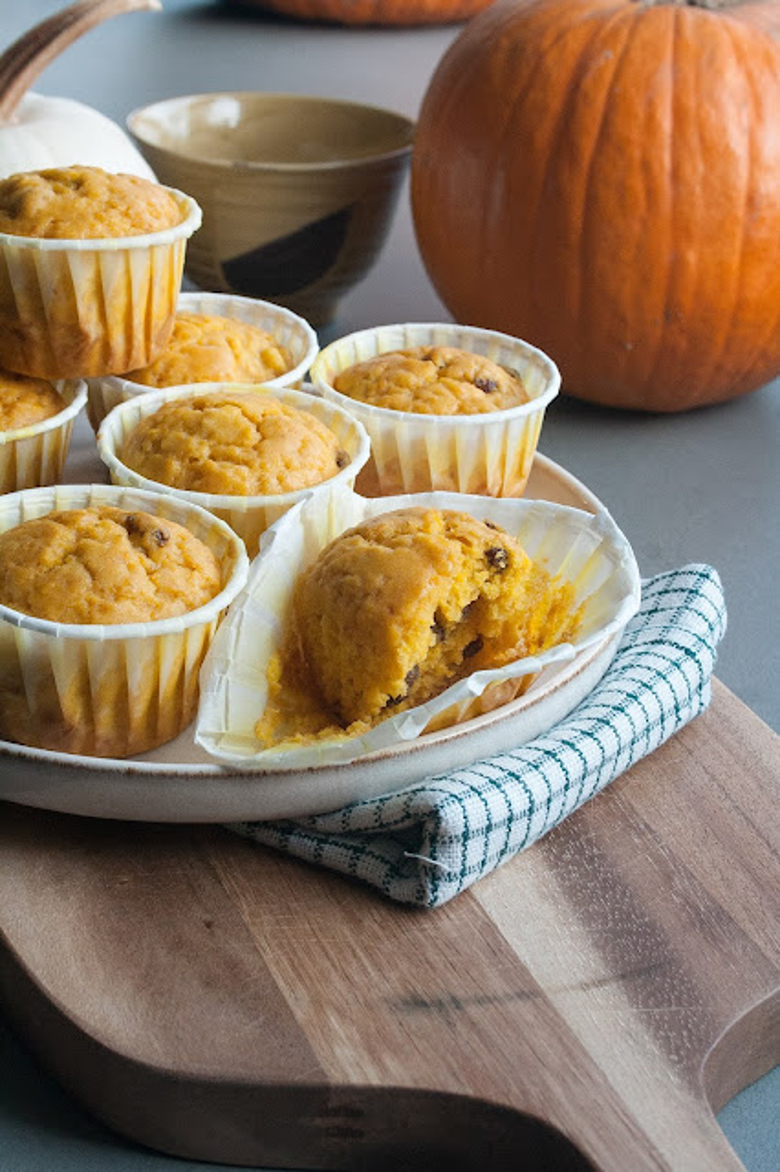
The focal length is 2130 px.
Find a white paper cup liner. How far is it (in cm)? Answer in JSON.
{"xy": [328, 519], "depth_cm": 60.9}
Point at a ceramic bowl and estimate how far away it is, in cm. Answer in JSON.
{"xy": [279, 191], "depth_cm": 85.5}
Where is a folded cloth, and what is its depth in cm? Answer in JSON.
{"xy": [531, 775], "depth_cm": 54.5}
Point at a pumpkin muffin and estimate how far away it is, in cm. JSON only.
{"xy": [420, 610], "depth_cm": 55.6}
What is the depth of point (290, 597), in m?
0.59
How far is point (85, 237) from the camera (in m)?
0.63
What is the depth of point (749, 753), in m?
0.59
